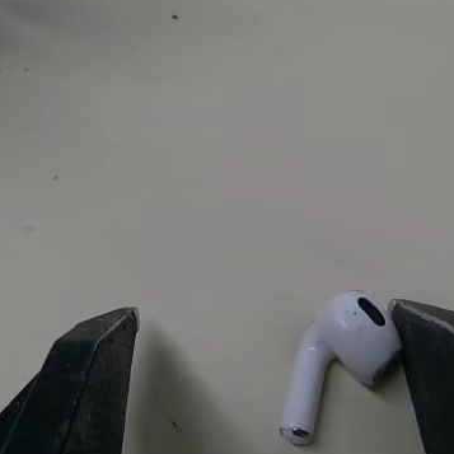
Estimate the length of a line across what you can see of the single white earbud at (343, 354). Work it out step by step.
Actual span ≈ 3.5 cm
Opposite edges: (284, 436), (381, 303)
Span in the image = √((381 - 284)² + (436 - 303)²) = 165 px
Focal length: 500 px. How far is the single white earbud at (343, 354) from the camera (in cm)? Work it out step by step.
Depth = focal length × actual span / span in the image = 500 × 3.5 / 165 = 10.6 cm
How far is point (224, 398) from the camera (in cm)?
10.9
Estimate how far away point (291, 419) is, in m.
0.101
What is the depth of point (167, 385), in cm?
11.3
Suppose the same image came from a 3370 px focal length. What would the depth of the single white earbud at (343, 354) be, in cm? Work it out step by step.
Depth = focal length × actual span / span in the image = 3370 × 3.5 / 165 = 71.5 cm
